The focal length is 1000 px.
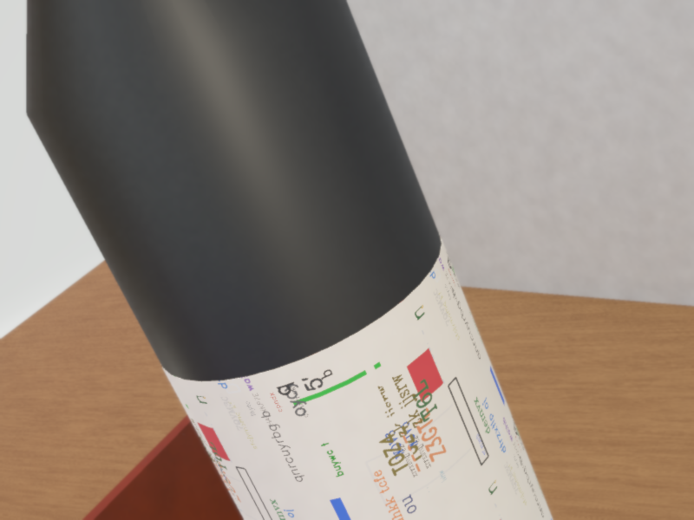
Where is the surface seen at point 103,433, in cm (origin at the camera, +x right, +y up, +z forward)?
(-96.2, -68.8, 396.8)

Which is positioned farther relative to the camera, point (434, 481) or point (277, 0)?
point (434, 481)

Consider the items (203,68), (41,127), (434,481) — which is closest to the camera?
(203,68)

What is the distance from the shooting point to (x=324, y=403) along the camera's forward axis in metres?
0.254

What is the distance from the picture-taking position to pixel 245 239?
0.778 ft

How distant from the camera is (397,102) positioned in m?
3.582

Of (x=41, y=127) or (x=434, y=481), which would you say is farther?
(x=434, y=481)

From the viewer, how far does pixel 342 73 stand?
244 mm

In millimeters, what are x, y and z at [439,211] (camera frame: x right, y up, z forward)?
(345, 183, 3742)

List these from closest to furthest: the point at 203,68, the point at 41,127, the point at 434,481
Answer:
the point at 203,68, the point at 41,127, the point at 434,481

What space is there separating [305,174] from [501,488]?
0.366 feet

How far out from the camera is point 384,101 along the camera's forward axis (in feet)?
0.868

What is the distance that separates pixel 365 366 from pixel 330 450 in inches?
0.97

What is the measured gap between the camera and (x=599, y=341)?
10.341ft

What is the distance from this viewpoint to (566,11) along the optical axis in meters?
2.866

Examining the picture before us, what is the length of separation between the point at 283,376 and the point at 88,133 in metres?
0.076

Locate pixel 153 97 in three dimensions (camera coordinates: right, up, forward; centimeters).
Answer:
(-4.3, 3.6, 22.4)

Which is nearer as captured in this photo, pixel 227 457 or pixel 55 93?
pixel 55 93

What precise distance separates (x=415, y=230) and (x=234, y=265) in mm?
51

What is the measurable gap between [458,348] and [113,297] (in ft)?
17.560

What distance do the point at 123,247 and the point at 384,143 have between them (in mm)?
71

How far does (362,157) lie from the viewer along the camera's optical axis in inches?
9.73

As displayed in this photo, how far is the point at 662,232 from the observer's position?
10.017ft
